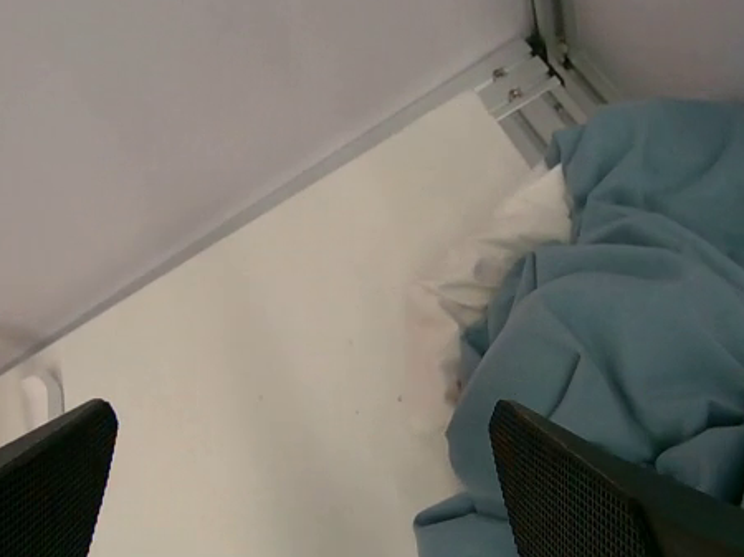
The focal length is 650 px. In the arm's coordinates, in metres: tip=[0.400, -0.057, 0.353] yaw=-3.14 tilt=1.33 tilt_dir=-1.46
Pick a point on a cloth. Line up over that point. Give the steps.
Cloth: pixel (447, 299)
Spot straight below the gripper: (485, 522)
Gap right in the picture ~ -0.012 m
Gap up in the picture ~ 0.137 m
Picture right, in the arm's axes = (cos(yaw), sin(yaw)) = (cos(-3.14), sin(-3.14)) = (-1.000, -0.002)
Picture up, in the arm's axes = (-sin(yaw), cos(yaw)) = (0.002, -1.000)
Move = gap right * picture right + gap up * picture up = -0.012 * (-1.000, -0.002) + 0.137 * (0.002, -1.000) = (0.012, -0.137) m
Goal = tip + move = (0.400, -0.057) + (0.012, -0.137) = (0.412, -0.194) m
Distance to move = sqrt(0.012**2 + (-0.137)**2) = 0.138 m
Already lined up (within 0.02 m)? 0.138 >= 0.02, so no
